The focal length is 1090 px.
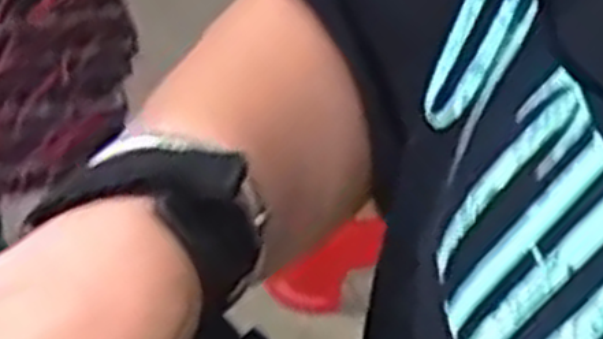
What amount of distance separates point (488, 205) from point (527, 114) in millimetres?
23

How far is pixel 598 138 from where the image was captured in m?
0.23

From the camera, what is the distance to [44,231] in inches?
10.41

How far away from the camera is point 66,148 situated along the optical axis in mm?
440

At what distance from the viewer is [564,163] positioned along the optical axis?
24.0 centimetres

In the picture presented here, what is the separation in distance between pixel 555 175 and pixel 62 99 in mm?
246

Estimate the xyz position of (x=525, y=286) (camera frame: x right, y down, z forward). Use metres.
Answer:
(0.048, 0.025, 0.244)

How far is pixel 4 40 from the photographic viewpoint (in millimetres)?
419

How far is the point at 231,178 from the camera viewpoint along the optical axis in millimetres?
283

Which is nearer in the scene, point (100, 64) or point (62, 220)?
point (62, 220)

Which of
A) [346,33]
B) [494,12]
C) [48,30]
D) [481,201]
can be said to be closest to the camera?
[481,201]

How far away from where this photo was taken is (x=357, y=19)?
35.2cm

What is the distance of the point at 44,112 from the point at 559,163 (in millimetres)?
252

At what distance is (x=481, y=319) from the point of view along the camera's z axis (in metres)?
0.25

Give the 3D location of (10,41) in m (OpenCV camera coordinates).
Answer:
(-0.114, -0.050, 0.420)

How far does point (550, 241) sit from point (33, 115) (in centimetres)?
25.5

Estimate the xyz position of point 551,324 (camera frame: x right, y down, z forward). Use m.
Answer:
(0.053, 0.033, 0.238)

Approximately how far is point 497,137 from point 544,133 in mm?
19

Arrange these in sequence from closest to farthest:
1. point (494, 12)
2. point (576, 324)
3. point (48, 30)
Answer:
point (576, 324), point (494, 12), point (48, 30)

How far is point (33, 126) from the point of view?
1.428 ft

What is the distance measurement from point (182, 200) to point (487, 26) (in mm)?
91

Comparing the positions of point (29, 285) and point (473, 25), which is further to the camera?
point (473, 25)

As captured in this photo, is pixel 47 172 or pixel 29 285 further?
pixel 47 172
